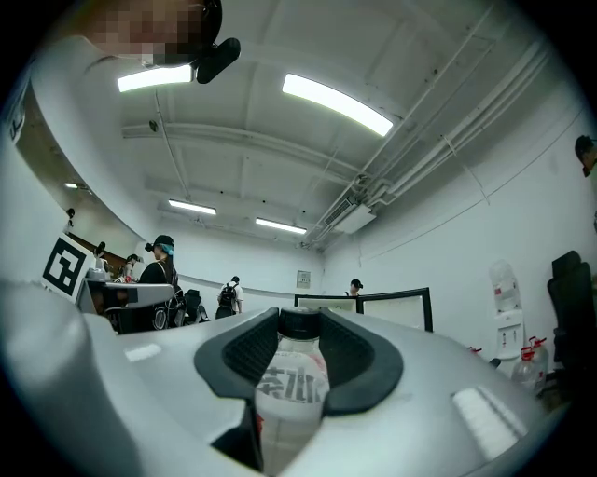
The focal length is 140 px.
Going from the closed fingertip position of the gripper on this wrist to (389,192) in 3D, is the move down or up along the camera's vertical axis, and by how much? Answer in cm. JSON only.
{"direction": "up", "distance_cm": 77.2}

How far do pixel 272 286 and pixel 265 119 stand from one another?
13.729 ft

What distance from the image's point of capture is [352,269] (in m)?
3.508

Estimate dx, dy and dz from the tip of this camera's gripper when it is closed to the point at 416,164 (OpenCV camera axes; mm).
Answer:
(1649, -1062, 1403)

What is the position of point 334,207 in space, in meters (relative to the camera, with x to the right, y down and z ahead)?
(0.819, -0.677, 3.189)

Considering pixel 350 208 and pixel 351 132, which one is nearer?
pixel 351 132

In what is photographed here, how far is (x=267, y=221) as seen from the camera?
315.3 centimetres

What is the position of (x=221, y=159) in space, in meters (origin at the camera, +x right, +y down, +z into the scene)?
(-1.566, -1.549, 2.433)

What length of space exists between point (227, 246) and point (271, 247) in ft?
4.712

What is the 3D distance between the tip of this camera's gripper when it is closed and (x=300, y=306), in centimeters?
85.5

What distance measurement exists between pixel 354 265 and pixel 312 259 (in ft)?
5.972

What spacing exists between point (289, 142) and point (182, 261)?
14.059ft

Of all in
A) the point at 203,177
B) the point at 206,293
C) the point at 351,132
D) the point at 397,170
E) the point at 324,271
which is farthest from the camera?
the point at 324,271

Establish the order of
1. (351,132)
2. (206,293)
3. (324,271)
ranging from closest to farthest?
(351,132) < (206,293) < (324,271)

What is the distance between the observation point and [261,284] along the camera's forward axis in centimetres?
412.0

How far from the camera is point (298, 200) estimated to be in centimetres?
340.5

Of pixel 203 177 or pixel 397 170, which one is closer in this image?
pixel 397 170

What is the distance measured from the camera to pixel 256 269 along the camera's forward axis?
422.0 centimetres

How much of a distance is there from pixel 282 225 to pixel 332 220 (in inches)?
46.06

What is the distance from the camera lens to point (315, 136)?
2.079 m

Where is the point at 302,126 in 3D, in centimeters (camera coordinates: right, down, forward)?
(5.6, -178.3, 194.0)

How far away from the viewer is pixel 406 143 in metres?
1.693

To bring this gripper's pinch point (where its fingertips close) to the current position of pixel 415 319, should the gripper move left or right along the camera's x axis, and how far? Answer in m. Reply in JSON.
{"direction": "right", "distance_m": 0.615}

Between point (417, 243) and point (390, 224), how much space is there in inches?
28.90

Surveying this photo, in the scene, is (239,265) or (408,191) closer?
(408,191)

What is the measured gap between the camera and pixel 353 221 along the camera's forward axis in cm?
298.1

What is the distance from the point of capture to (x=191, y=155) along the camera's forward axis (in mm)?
2263
